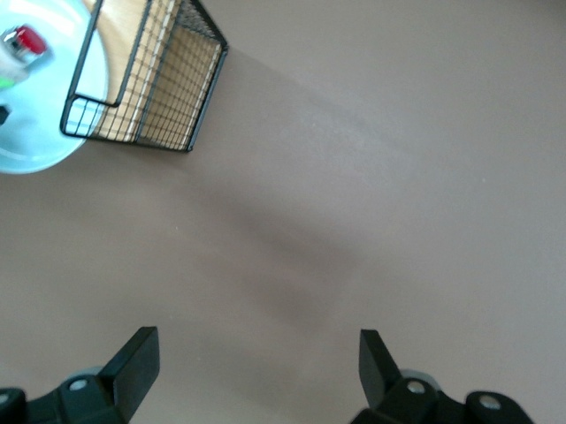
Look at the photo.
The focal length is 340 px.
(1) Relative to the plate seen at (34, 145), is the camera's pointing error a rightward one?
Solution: Yes
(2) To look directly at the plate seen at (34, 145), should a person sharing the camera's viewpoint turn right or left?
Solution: Left
